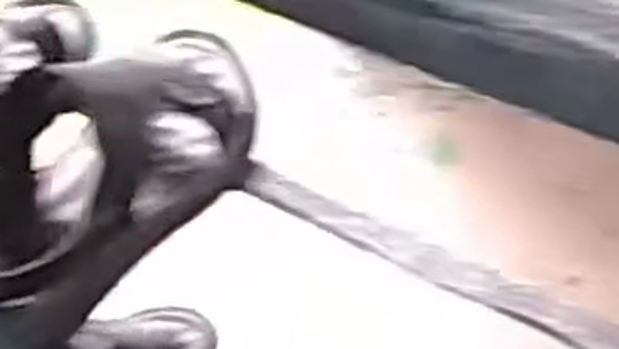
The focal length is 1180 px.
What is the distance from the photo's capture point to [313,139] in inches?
99.81

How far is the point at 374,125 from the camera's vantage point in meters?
2.54

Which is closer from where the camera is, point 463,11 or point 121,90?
point 463,11

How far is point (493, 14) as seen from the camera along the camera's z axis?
1.027 feet

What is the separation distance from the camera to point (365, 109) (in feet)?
8.31

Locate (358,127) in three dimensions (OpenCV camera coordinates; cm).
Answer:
(10.6, -10.2, 254.4)

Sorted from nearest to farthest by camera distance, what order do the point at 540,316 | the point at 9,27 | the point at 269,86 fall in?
the point at 540,316 → the point at 9,27 → the point at 269,86

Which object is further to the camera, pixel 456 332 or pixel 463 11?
pixel 456 332

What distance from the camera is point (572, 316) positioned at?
64.1cm

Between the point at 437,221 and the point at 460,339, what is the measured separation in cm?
42.7

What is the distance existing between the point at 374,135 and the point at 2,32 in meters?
1.77

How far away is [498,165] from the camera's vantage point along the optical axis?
100.04 inches

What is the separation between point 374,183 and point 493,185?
25.8 cm

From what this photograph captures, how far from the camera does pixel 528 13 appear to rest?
1.020 ft

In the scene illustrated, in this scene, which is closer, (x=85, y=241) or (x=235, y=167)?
(x=85, y=241)

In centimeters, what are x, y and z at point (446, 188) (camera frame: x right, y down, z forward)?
(29.6, 3.0, 255.8)

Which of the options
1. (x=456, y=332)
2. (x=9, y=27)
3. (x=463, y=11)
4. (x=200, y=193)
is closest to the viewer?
(x=463, y=11)

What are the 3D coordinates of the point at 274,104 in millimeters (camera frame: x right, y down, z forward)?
(-74, -149, 2509)

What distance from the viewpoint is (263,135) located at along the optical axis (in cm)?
250.4

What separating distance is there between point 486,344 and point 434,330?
9.9 cm

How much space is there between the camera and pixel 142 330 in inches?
40.15

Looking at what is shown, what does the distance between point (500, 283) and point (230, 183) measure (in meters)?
0.18

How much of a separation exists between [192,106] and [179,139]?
0.02 m
